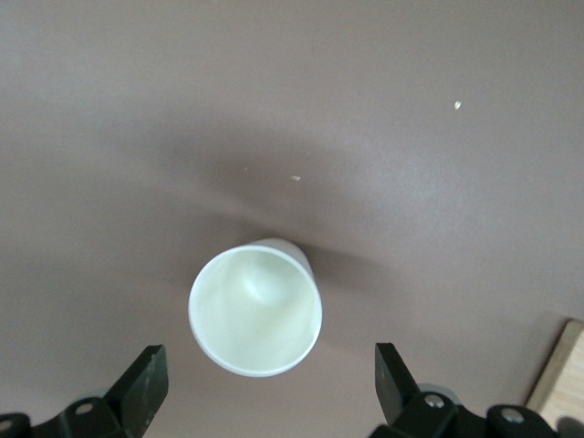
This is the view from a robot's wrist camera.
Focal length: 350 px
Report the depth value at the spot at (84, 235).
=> Approx. 11.3 inches
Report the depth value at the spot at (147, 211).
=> Approx. 11.0 inches
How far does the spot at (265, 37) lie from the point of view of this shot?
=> Approx. 10.1 inches
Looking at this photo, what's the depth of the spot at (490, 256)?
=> Approx. 10.3 inches
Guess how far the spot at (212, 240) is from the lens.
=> Approx. 11.0 inches
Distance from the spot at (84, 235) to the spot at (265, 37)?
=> Approx. 8.4 inches
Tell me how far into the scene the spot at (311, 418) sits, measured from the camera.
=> Approx. 11.4 inches
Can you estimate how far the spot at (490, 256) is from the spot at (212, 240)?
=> Approx. 8.3 inches
